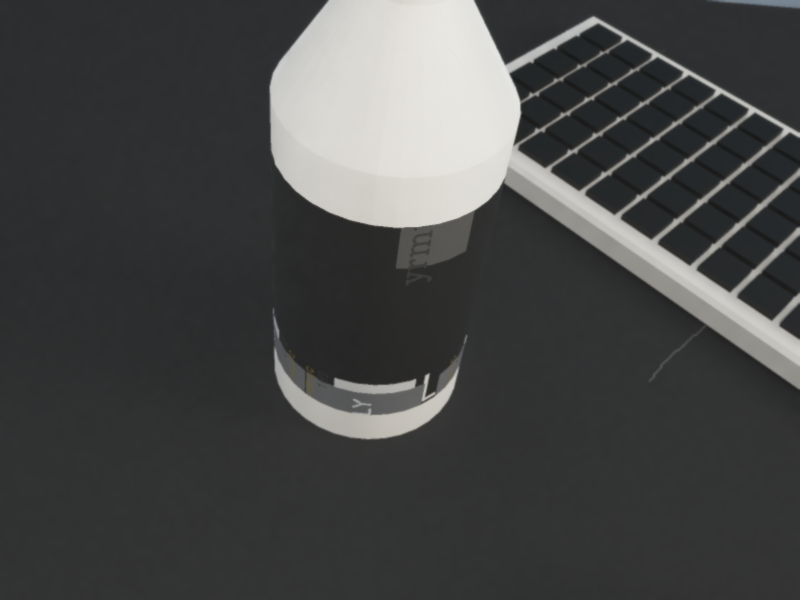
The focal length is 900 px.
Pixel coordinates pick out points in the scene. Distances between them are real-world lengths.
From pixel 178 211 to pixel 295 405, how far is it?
11.1cm

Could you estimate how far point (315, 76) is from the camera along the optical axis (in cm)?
22.2

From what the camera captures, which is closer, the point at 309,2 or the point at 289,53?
the point at 289,53

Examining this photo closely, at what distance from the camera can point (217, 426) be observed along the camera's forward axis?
12.19 inches

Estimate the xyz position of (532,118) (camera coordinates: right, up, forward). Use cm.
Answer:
(6.1, 8.3, 41.2)

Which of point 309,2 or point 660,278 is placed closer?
point 660,278

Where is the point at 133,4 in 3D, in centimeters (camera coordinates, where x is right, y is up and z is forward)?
(-14.0, 15.5, 47.1)

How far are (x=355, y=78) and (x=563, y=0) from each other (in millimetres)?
339

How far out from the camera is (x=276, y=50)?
0.456 metres

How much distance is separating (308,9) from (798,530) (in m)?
0.348

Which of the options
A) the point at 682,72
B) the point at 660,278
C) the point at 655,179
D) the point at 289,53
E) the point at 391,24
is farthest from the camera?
the point at 682,72

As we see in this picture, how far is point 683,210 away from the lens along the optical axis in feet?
1.248

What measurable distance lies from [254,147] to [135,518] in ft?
0.607

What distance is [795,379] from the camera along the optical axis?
1.120ft

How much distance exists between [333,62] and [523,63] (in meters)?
0.248

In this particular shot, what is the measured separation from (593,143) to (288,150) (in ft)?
0.688

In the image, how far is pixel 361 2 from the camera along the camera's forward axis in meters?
0.212

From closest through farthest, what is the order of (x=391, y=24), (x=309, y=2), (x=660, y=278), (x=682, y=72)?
(x=391, y=24)
(x=660, y=278)
(x=682, y=72)
(x=309, y=2)

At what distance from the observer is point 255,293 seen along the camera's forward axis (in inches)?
13.79

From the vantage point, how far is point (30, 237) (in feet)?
1.174

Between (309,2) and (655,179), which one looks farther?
(309,2)

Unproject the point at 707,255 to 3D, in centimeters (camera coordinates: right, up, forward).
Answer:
(12.6, 1.8, 36.8)

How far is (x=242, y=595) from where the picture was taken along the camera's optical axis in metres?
0.272
